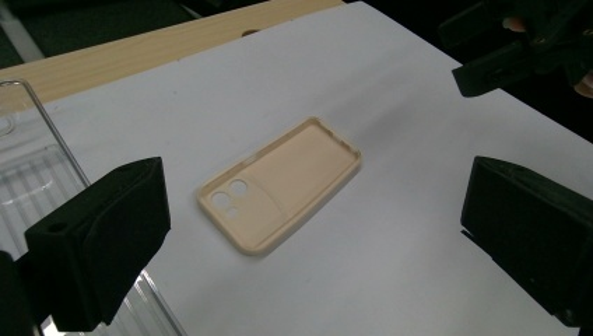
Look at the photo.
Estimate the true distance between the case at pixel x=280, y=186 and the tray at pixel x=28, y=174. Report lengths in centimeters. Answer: It comes to 21.6 centimeters.
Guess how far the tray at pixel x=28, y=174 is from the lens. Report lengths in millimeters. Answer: Depth: 255 millimeters.
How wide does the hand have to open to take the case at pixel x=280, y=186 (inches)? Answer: Around 3.3 inches, I'd say.
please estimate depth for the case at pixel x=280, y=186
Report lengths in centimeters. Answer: About 30.0 centimeters from the camera.
